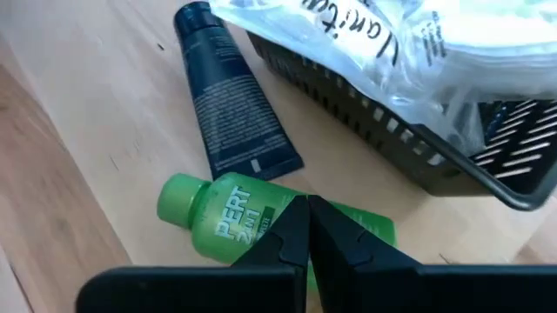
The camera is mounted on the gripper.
Give me the range from the camera to the bright green bottle at 218,216. Tell me briefly.
Answer:
I'd say 10.8 centimeters.
The bright green bottle at 218,216 to pixel 397,64, how far? Tell me briefly.
Answer:
roughly 8.3 centimeters
Which would the camera see as farther away: pixel 378,89 or the dark tube at 231,113? Tell me briefly.
Answer:
It's the dark tube at 231,113.
Calculate the distance from pixel 41,154 to the dark tube at 231,113. Tell me briefly.
Answer:
It's about 10.5 centimeters.
From where the camera is, is pixel 397,64 the more distant one compared to pixel 398,136? Return a boolean.
Answer:
false
Say the depth of pixel 332,233. Tell me briefly.
Answer:
Estimated at 7.3 centimeters.
How far into the scene is pixel 80,101, counting from the camera? Tell me briefly.
Answer:
That's 16.0 centimeters.
Pixel 413,87 is it farther from camera than pixel 41,154? Return a boolean.
Answer:
false
